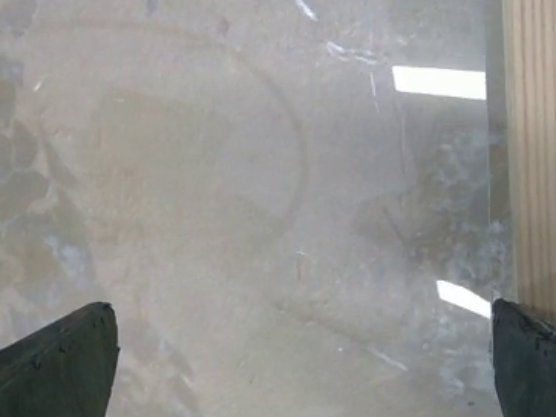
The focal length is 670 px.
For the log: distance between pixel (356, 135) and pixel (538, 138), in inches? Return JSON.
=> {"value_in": 1.8}
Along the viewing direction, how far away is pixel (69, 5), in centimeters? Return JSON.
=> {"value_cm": 22.0}
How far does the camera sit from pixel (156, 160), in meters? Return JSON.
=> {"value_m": 0.216}
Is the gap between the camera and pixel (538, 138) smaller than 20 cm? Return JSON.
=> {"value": true}
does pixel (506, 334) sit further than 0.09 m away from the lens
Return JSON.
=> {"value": true}
